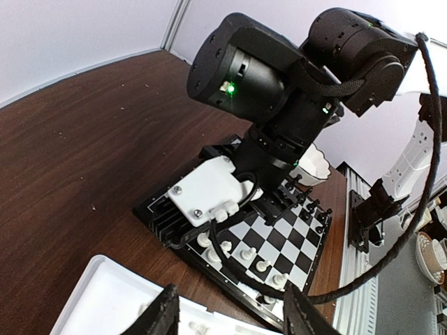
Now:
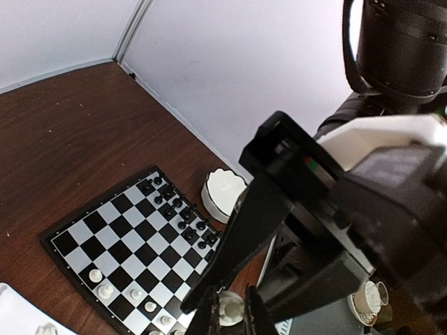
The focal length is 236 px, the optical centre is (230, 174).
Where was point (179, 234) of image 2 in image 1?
hidden
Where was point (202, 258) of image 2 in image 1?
[297, 216]
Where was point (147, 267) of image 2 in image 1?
[251, 227]
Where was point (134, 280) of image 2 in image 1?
[241, 240]
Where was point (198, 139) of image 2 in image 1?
hidden
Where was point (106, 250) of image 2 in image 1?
hidden
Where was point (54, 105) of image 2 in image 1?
[120, 87]
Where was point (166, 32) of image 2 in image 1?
[215, 16]
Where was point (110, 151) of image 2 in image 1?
[187, 124]
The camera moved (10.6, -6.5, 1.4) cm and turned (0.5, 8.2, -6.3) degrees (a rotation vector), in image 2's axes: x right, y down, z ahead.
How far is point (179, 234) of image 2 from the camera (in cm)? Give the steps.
Same point in image 1: hidden, so can't triangulate
Depth ≈ 42.1 cm
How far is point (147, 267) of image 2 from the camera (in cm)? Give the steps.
Same point in image 1: (251, 227)
Lens distortion: too large to triangulate
Depth ≈ 34.5 cm
